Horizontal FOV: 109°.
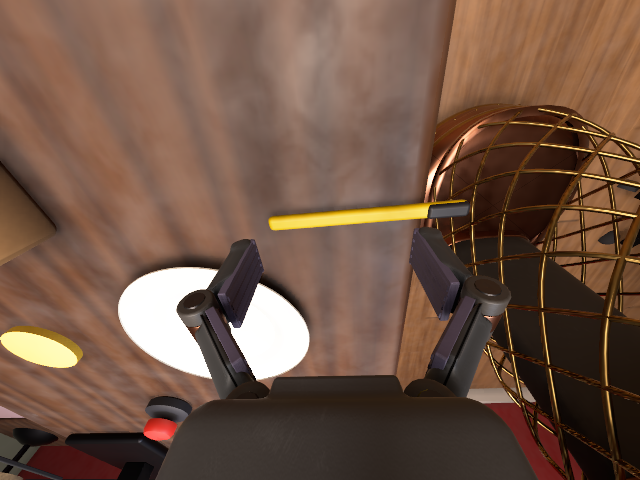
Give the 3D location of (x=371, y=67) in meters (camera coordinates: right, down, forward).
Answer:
(0.029, -0.096, 0.127)

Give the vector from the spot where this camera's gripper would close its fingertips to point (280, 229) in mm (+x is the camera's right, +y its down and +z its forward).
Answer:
(-39, -16, 43)

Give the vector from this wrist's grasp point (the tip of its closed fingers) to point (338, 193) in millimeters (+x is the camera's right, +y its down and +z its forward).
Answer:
(6, -42, 33)

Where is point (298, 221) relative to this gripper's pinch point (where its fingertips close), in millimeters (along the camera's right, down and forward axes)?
(-24, -21, 38)

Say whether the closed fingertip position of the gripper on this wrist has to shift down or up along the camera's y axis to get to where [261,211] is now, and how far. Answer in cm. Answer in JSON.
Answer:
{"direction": "up", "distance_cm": 3.0}

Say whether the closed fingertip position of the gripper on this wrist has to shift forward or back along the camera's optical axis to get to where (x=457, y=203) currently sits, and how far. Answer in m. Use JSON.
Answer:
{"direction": "forward", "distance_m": 0.028}

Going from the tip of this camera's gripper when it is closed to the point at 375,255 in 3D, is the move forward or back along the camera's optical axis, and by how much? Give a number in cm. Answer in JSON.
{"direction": "forward", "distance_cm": 6.5}

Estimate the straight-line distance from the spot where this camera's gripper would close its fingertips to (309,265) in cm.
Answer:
7.7

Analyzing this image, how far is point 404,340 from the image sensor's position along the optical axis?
152.6 cm

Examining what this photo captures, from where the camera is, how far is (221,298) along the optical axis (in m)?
0.100

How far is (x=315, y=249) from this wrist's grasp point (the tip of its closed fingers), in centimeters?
6.4

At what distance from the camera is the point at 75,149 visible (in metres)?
0.155

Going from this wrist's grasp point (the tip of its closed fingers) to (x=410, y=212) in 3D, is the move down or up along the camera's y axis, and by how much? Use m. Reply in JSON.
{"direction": "up", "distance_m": 0.028}

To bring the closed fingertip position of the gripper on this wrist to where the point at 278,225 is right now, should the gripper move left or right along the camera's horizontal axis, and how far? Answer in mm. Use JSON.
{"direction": "left", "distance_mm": 40}

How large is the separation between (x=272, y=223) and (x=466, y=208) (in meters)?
0.142

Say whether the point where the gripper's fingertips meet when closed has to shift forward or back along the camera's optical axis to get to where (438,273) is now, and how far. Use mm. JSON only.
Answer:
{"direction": "back", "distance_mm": 36}

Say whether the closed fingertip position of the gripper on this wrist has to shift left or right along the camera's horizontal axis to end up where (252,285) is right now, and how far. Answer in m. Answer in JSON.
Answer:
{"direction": "left", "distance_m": 0.046}

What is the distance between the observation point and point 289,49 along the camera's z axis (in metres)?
0.124
